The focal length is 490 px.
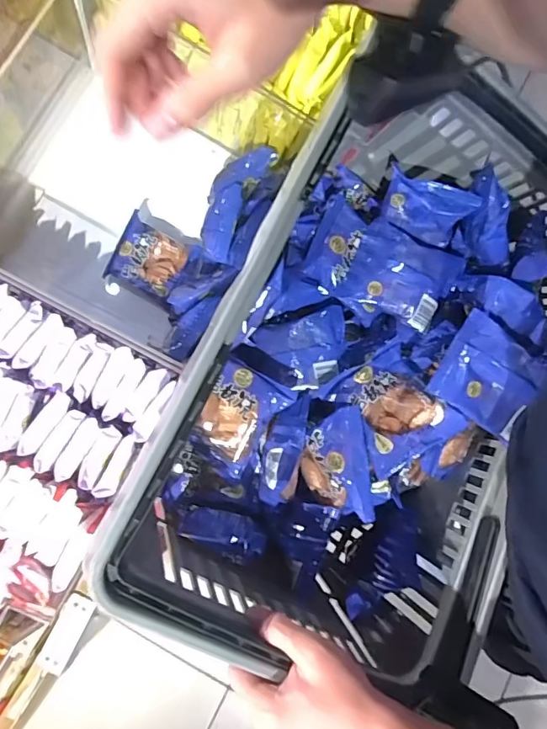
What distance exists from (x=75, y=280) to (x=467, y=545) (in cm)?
52.8

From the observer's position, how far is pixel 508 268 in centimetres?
47.2

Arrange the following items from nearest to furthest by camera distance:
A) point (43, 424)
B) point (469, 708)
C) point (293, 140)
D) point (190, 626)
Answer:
point (190, 626), point (469, 708), point (43, 424), point (293, 140)

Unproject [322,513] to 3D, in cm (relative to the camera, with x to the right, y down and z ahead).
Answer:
(4.5, 13.6, 44.5)

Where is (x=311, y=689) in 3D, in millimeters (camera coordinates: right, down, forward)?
(26, 217, 325)

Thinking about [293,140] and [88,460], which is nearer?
[88,460]

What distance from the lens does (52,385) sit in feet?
1.517

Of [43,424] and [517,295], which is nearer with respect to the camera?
[517,295]

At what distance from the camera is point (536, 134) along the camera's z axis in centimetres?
40.7

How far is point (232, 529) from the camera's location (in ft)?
1.417

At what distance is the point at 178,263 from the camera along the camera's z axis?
1.995ft

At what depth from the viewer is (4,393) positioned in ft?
1.498

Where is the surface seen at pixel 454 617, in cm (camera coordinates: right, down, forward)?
(15.5, 21.6, 41.4)

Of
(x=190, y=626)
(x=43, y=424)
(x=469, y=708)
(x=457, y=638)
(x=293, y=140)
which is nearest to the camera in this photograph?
(x=190, y=626)

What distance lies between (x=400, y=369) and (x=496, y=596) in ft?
0.667

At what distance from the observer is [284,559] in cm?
45.6

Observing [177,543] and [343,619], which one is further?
[343,619]

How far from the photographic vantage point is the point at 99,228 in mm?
614

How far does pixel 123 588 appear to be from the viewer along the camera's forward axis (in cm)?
31.0

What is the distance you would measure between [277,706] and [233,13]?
0.397 m

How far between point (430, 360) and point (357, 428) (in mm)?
109

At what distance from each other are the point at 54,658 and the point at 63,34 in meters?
0.705

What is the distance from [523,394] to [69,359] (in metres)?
0.418
